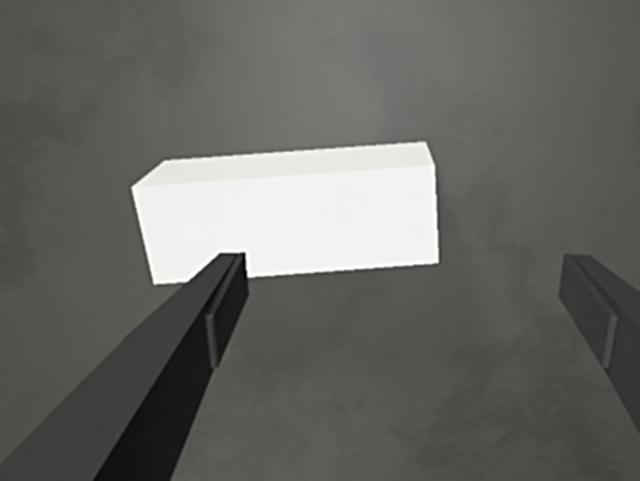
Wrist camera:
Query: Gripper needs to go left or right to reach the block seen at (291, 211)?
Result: Left.
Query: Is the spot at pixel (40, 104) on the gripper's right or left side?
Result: Left.
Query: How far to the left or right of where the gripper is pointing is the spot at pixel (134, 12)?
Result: 4.4 inches to the left.
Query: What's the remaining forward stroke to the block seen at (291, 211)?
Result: Roughly 2.9 inches.
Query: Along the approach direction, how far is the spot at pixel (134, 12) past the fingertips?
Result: Roughly 4.5 inches.
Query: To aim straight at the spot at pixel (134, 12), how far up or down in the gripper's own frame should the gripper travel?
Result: 2.8 inches up.
